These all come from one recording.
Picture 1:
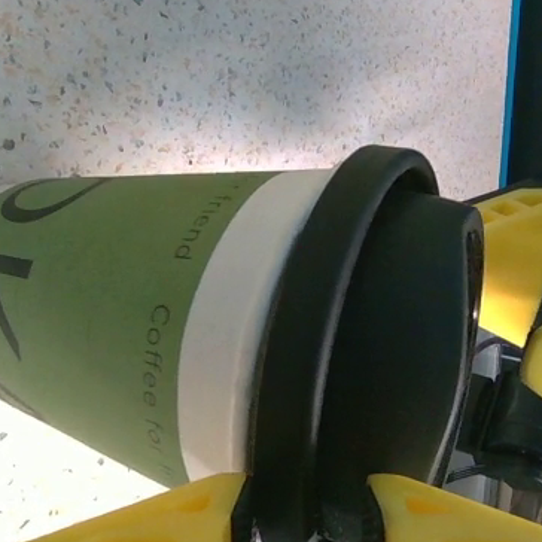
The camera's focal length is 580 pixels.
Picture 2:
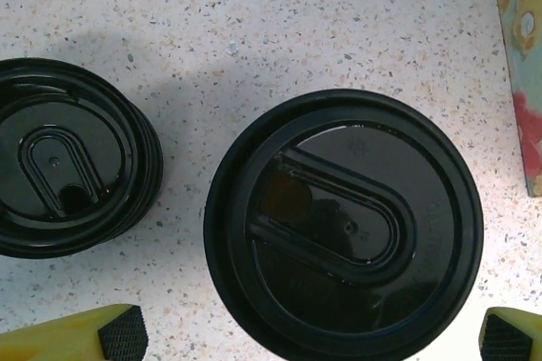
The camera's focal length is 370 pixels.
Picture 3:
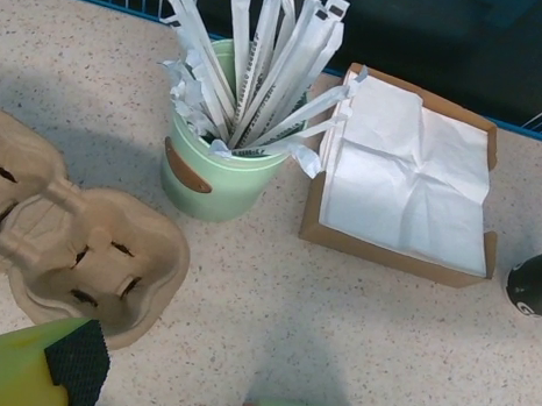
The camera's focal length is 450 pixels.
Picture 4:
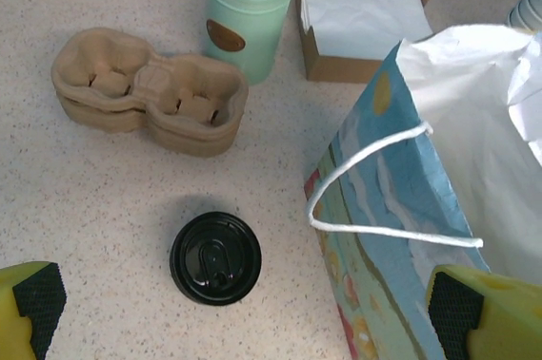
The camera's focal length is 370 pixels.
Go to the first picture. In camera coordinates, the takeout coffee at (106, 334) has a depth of 10.6 cm.
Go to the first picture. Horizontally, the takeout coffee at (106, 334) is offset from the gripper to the left.
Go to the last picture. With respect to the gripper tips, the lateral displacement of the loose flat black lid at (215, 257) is 2.7 cm left.
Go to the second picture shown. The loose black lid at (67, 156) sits 18.1 cm from the camera.
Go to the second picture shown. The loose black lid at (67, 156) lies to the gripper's left.
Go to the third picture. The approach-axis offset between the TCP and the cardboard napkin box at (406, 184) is 38.1 cm.
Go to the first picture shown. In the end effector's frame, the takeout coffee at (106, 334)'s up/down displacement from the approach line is 1.7 cm up.
